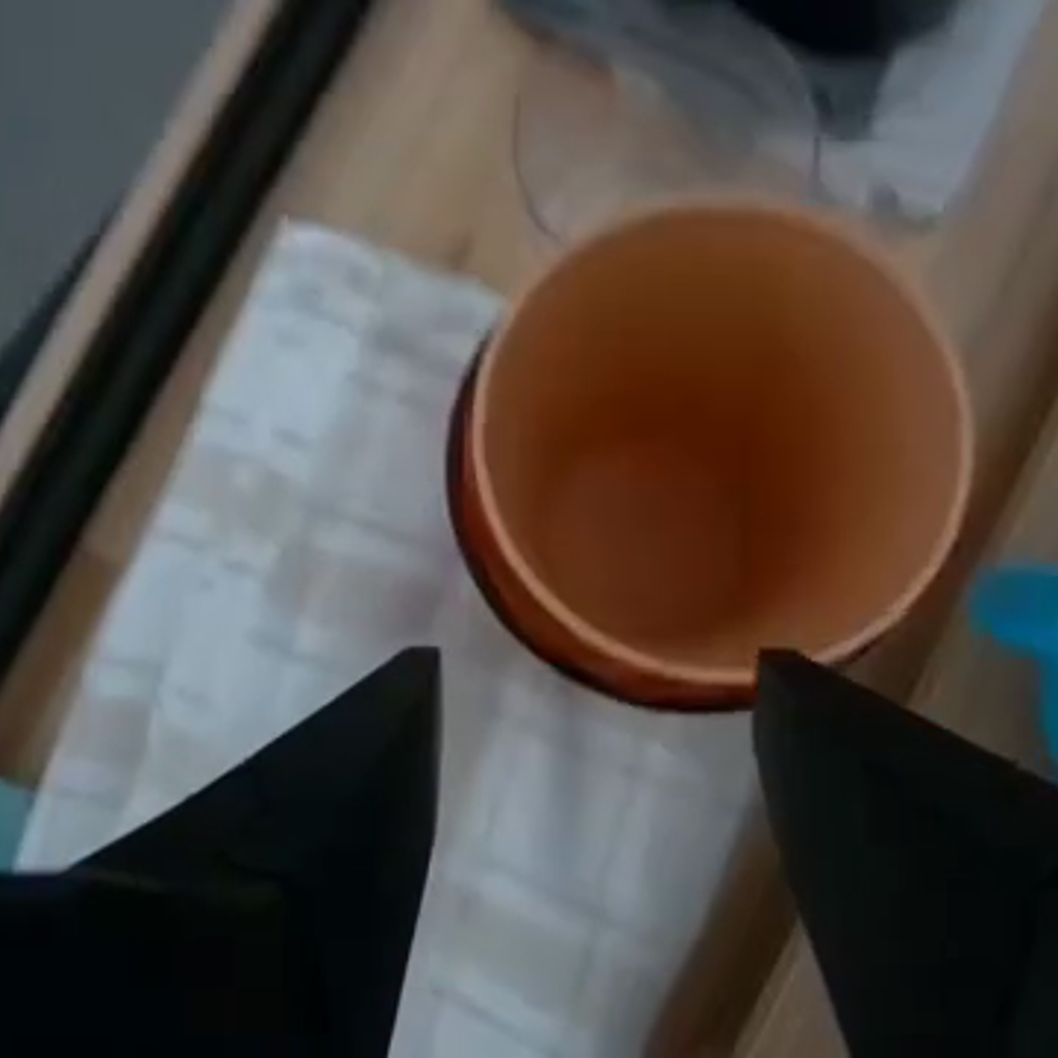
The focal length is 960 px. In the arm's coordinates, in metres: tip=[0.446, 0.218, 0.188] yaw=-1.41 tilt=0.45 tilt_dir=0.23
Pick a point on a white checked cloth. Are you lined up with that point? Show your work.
White checked cloth: pixel (321, 621)
Where the gripper would land: (604, 685)
Gap right in the picture ~ -0.073 m
Gap up in the picture ~ 0.012 m
Picture right, in the arm's axes = (cos(yaw), sin(yaw)) = (cos(-1.41), sin(-1.41)) = (0.160, -0.987)
Picture up, in the arm's axes = (-sin(yaw), cos(yaw)) = (0.987, 0.160)
Move = gap right * picture right + gap up * picture up = -0.073 * (0.160, -0.987) + 0.012 * (0.987, 0.160) = (0.000, 0.074) m
Target = tip + move = (0.446, 0.218) + (0.000, 0.074) = (0.446, 0.292) m
Length of the move = sqrt(0.000**2 + 0.074**2) = 0.074 m
Lined up (within 0.02 m)? 0.074 >= 0.02, so no
